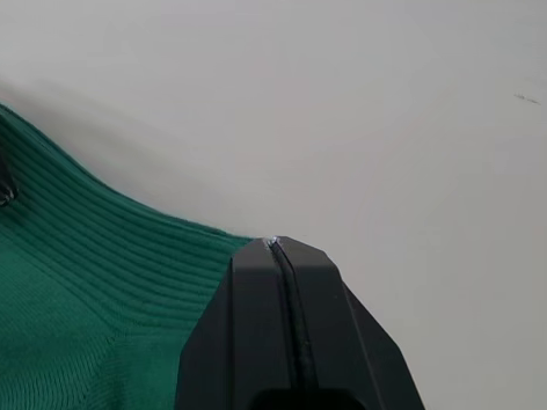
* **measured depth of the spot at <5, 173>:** 15.5 cm
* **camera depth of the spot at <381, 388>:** 6.0 cm
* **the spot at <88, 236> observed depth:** 15.2 cm
